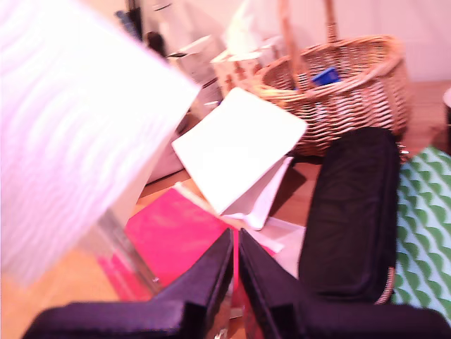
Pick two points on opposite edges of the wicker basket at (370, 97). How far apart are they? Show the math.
Actual size ≈ 21.2 cm
Opposite edges: (254, 78), (407, 78)
Apparent size = 407 − 254 = 153 px
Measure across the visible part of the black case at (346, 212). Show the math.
Actual size ≈ 8.2 cm
Opposite edges: (310, 209), (396, 217)
Apparent size = √((396 − 310)² + (217 − 209)²) = 86 px
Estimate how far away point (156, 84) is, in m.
0.132
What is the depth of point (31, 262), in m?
0.127
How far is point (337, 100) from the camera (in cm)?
39.6
